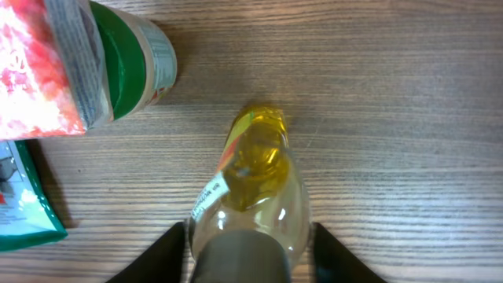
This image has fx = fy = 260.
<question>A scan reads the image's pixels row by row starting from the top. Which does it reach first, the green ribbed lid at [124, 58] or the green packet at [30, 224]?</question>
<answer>the green ribbed lid</answer>
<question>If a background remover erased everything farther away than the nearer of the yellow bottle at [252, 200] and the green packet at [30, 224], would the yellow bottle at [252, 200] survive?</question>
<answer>yes</answer>
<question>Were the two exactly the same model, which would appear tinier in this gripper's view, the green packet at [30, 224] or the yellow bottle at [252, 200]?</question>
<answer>the green packet</answer>
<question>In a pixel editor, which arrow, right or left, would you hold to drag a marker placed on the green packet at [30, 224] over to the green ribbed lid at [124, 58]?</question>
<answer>right</answer>
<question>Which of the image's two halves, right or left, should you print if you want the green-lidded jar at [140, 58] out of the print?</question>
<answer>right</answer>
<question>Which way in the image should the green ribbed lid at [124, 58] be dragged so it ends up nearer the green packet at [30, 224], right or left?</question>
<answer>left</answer>
